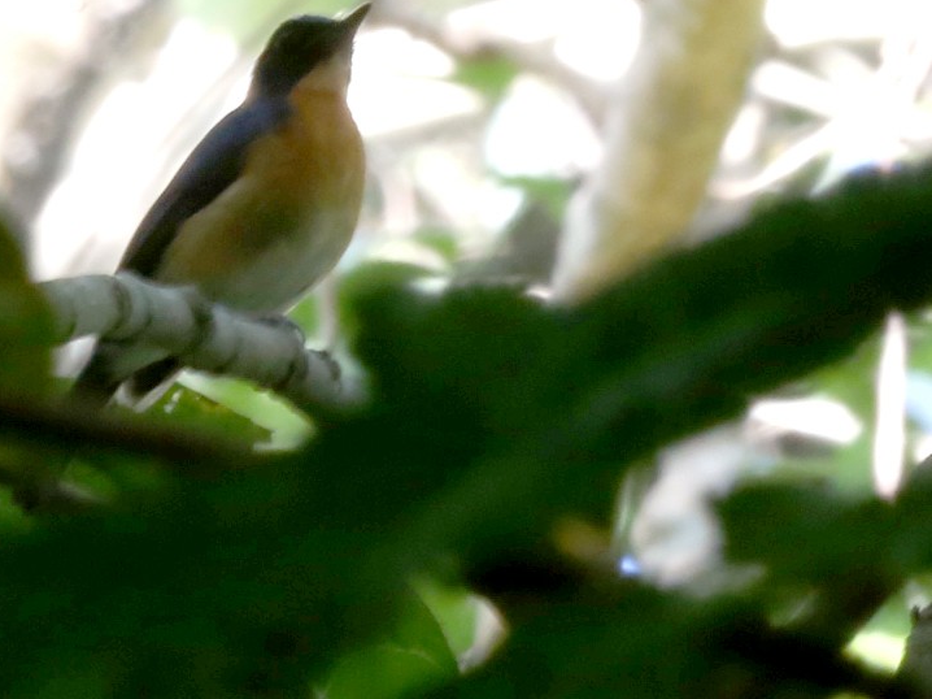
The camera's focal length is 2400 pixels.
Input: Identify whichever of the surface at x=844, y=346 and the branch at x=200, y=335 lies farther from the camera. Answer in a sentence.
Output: I think the branch at x=200, y=335.
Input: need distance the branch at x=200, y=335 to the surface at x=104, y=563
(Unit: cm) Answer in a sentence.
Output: It comes to 28.9 cm.
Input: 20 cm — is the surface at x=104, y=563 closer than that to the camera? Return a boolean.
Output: False
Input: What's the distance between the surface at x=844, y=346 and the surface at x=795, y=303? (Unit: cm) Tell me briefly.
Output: About 1.1 cm.
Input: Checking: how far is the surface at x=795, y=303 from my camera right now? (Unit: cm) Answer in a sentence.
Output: It's 40.4 cm away.
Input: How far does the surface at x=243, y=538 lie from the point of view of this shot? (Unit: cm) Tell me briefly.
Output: 40.8 cm from the camera.
